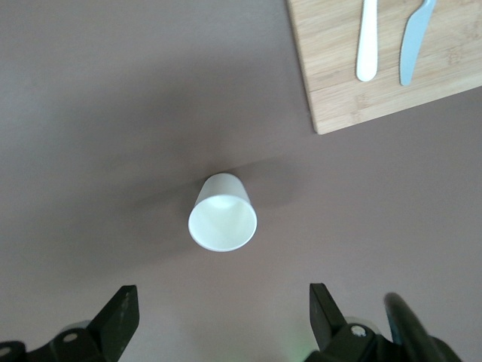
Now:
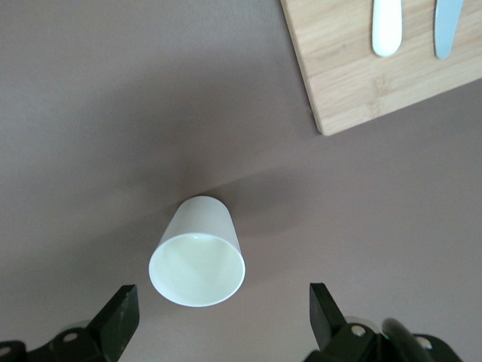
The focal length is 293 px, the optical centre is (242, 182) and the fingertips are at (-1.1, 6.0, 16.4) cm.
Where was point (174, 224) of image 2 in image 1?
[207, 190]
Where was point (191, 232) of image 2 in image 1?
[223, 194]
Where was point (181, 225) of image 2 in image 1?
[213, 190]
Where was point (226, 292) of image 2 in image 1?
[239, 242]
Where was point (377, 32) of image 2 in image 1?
[360, 63]
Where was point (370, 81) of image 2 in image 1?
[354, 97]
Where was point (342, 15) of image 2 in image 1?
[336, 51]
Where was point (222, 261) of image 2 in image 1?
[240, 219]
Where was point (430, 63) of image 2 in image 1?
[396, 88]
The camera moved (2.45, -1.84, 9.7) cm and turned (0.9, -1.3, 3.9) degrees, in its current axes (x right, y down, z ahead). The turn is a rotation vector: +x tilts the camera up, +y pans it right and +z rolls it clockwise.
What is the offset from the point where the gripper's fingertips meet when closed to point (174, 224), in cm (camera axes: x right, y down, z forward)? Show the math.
In image 1: (207, 190)
Lens distortion: small
Without the rotation = (207, 190) rotated by (-0.9, 1.3, -3.9) degrees = (214, 197)
Parallax in x = 214 - 174 = 40 px
Pixels from centre = 214 - 242 = -28 px
Depth = (focal length * move right - pixels from centre * move ahead) / parallax = (293 * 2.45 - (-28) * 9.7) / 40 = (717.85 - (-271.6)) / 40 = 989.45 / 40 = 24.7 cm
Right of the camera = (x - centre x) * depth / focal length = (174 - 242) * 24.7 / 293 = -5.7 cm
Down from the camera = (y - centre y) * depth / focal length = (224 - 182) * 24.7 / 293 = 3.5 cm
From the fingertips = (right, down, depth) - fingertips = (-5.7, 3.5, 24.7) - (-1.1, 6.0, 16.4) = (-4.6, -2.5, 8.3) cm
Between the fingers? no
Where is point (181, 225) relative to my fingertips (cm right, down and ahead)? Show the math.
In image 1: (213, 190)
Lens distortion: small
Without the rotation = (213, 190) rotated by (-0.9, 1.3, -3.9) degrees = (220, 196)
Parallax in x = 220 - 181 = 39 px
Pixels from centre = 220 - 242 = -22 px
Depth = (focal length * move right - pixels from centre * move ahead) / parallax = (293 * 2.45 - (-22) * 9.7) / 39 = (717.85 - (-213.4)) / 39 = 931.25 / 39 = 23.9 cm
Right of the camera = (x - centre x) * depth / focal length = (181 - 242) * 23.9 / 293 = -5.0 cm
Down from the camera = (y - centre y) * depth / focal length = (225 - 182) * 23.9 / 293 = 3.5 cm
From the fingertips = (right, down, depth) - fingertips = (-5.0, 3.5, 23.9) - (-1.1, 6.0, 16.4) = (-3.9, -2.5, 7.5) cm
Between the fingers? no
